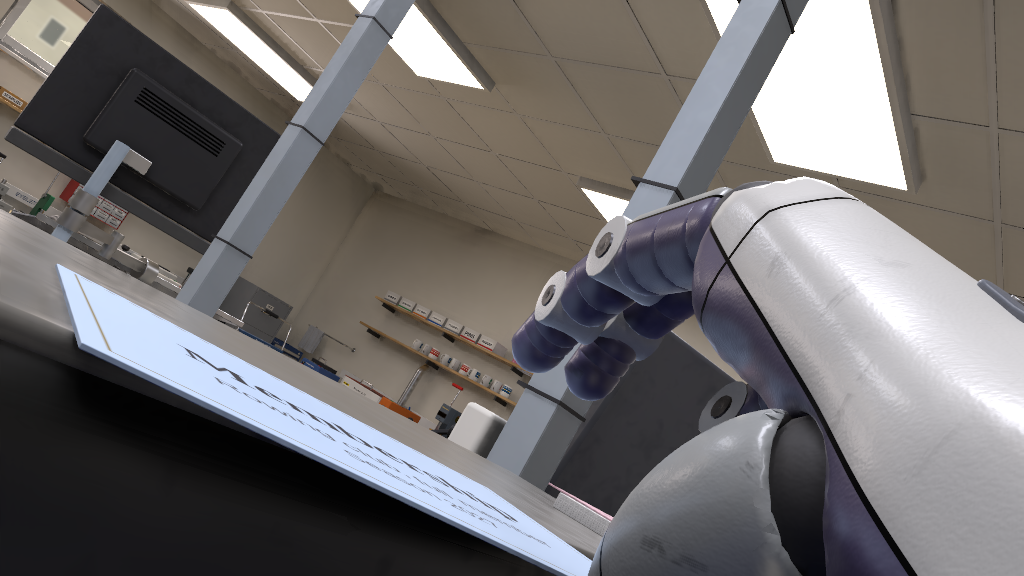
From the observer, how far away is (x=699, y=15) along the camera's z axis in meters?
2.860

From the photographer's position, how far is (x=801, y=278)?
10.8 cm

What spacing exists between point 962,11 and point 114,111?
7.446 feet

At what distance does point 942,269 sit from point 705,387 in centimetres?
105.5

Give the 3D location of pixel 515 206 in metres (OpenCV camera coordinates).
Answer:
(0.028, -0.645, 6.413)

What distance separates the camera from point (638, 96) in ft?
11.982

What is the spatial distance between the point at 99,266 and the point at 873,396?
1.320ft

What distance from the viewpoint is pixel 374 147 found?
7.061 m

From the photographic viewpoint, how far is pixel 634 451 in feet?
3.632

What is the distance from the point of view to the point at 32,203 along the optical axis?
6.244 metres

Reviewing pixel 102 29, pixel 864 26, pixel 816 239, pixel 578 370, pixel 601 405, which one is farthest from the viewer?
pixel 864 26

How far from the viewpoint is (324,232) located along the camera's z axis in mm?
8411

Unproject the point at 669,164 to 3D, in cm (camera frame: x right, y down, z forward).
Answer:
(19.9, -15.6, 102.4)

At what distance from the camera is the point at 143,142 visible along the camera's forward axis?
6.933 ft

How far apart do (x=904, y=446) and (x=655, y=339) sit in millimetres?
130

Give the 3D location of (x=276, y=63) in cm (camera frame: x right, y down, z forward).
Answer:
(-174.5, -166.3, 600.0)

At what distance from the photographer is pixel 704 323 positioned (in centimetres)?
12.6

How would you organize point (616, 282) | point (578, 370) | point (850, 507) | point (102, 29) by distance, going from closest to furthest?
point (850, 507)
point (616, 282)
point (578, 370)
point (102, 29)

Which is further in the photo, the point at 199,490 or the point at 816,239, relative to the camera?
the point at 199,490

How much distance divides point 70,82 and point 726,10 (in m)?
1.944

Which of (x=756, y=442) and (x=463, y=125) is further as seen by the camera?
(x=463, y=125)

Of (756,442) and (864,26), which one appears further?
(864,26)

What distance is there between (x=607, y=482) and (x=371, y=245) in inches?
294.10
